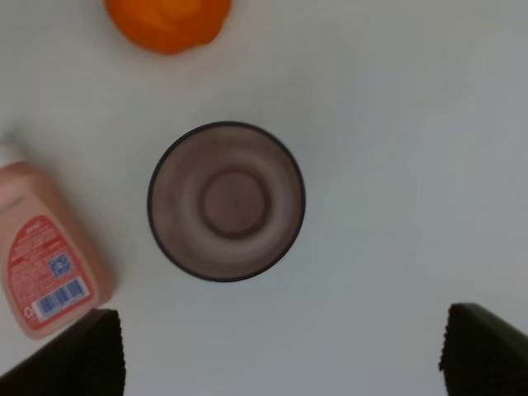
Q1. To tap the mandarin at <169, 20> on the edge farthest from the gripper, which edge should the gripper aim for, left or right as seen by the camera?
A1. left

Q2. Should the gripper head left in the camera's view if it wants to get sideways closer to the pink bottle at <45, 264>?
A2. yes

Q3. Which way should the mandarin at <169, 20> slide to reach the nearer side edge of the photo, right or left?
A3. left

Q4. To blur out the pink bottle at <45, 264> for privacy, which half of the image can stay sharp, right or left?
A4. right

